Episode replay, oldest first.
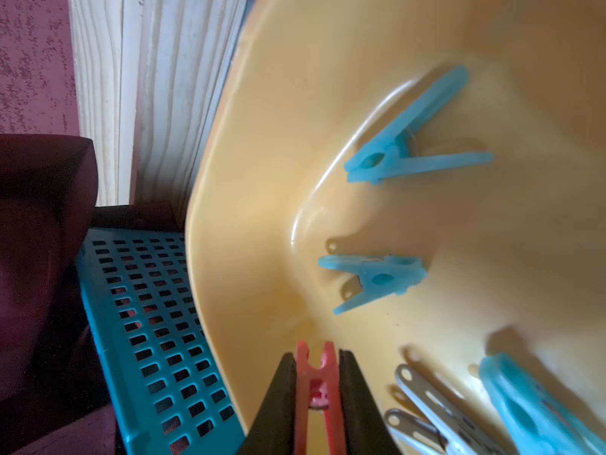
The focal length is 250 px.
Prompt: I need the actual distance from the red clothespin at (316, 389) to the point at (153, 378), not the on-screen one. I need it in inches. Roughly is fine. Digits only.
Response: 5

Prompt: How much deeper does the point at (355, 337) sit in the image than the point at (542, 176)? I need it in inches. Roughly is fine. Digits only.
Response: 3

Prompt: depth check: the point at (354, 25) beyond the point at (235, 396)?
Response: no

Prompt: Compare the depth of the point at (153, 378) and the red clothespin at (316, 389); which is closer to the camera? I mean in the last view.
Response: red clothespin at (316, 389)

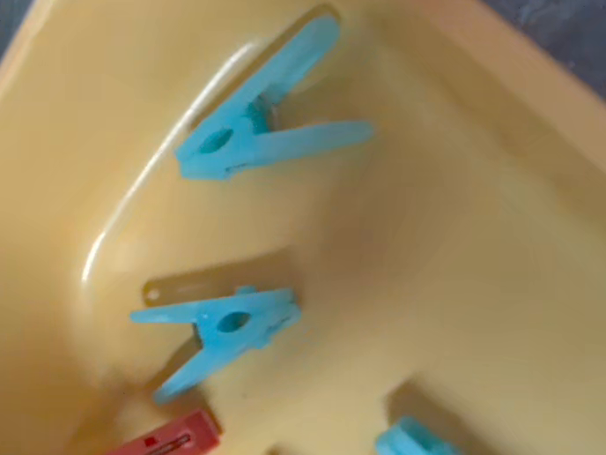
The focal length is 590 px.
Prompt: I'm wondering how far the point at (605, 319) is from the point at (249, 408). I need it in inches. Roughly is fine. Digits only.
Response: 4

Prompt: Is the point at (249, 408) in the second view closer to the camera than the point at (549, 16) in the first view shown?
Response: no

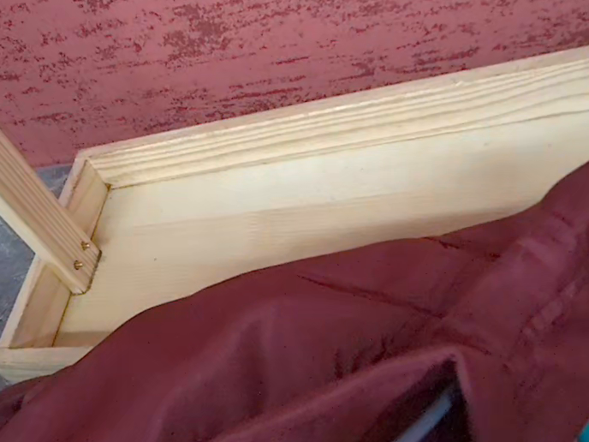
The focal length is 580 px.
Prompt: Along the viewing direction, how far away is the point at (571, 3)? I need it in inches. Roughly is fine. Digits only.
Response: 19

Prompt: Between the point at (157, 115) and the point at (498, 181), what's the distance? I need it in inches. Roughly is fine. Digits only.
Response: 14

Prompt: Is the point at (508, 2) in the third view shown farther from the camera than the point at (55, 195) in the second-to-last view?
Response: yes

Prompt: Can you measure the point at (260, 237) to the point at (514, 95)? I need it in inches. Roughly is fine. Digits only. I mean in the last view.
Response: 9

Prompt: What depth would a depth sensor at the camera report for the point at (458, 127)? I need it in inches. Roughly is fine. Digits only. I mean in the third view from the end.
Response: 4

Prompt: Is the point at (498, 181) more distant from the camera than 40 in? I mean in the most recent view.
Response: no

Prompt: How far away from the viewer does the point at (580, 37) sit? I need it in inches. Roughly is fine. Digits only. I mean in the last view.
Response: 19

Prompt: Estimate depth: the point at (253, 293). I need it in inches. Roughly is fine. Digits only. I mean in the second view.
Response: 7

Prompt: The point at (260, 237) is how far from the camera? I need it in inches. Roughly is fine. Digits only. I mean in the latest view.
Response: 20

